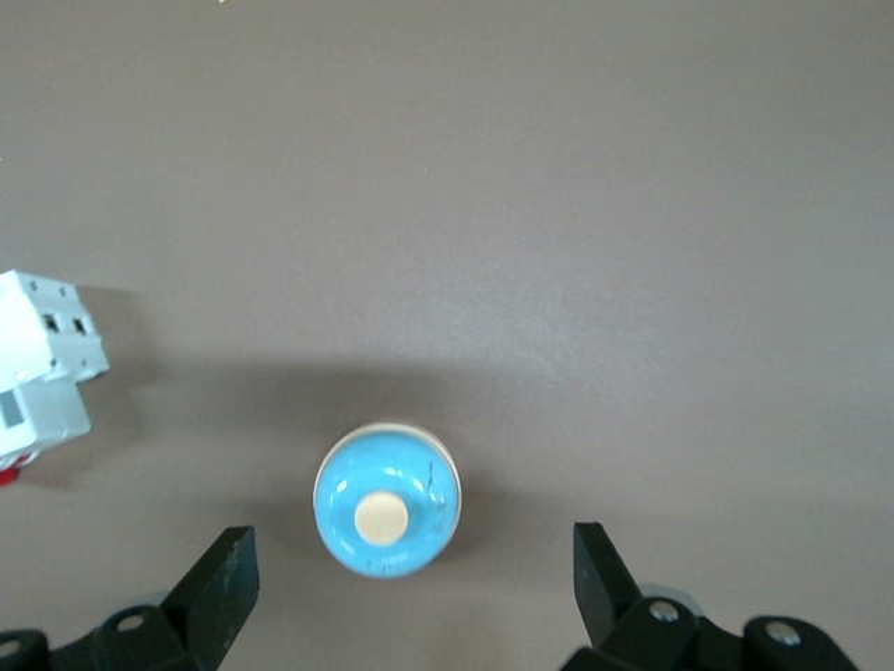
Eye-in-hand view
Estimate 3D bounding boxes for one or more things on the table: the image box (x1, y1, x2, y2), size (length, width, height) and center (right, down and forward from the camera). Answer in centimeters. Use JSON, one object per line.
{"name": "blue round lidded jar", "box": [313, 424, 461, 579], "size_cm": [5.8, 5.8, 3.3], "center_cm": [-2.4, 6.7, 22.5]}

